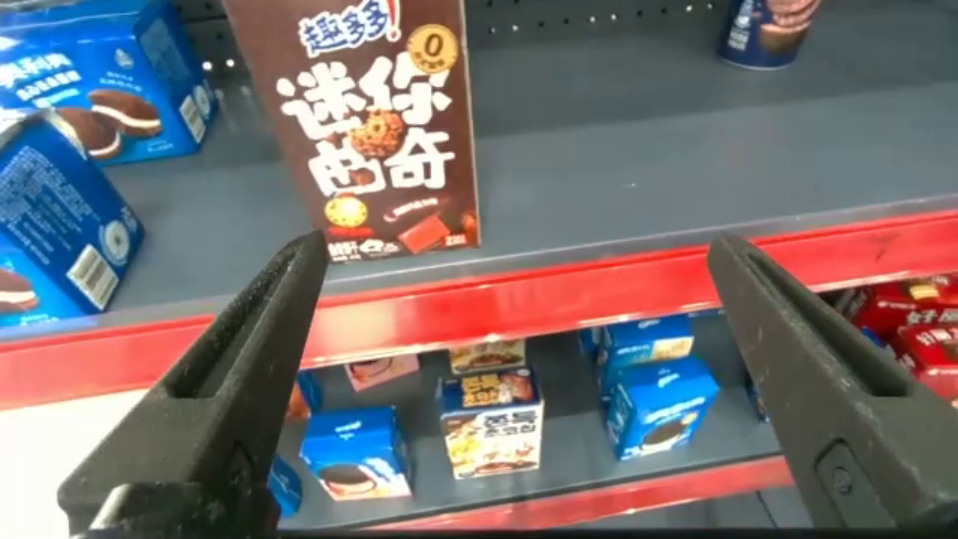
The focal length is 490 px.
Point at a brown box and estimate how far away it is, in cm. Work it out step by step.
Position in the image: (357, 65)
Opposite edges: (276, 131), (470, 117)
Apparent size = sqrt((470 - 276)**2 + (131 - 117)**2) = 195 px
True size ~ 8.9 cm
Depth = focal length * true size / apparent size = 490 * 8.9 / 195 = 22.4 cm
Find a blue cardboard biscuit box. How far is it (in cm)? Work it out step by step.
Position in the image: (663, 396)
Opposite edges: (607, 417), (716, 393)
Apparent size = sqrt((716 - 607)**2 + (417 - 393)**2) = 112 px
True size ~ 12.2 cm
Depth = focal length * true size / apparent size = 490 * 12.2 / 112 = 53.4 cm
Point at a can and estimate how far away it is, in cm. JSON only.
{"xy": [767, 29], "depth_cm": 38.6}
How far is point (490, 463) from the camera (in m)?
0.535
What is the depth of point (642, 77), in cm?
40.4
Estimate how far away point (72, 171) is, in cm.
25.1
